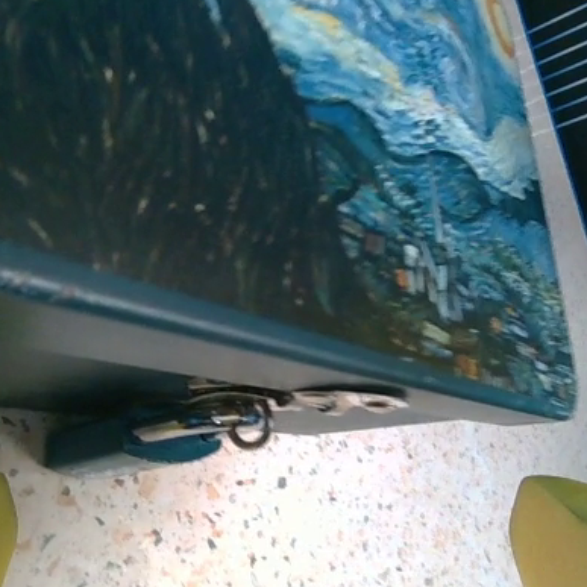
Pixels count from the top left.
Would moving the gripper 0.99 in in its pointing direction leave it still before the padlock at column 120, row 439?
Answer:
No
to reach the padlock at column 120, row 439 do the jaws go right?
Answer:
No
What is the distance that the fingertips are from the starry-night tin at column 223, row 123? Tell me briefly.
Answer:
Straight-line range from the fingertips to the starry-night tin at column 223, row 123: 0.060 m.
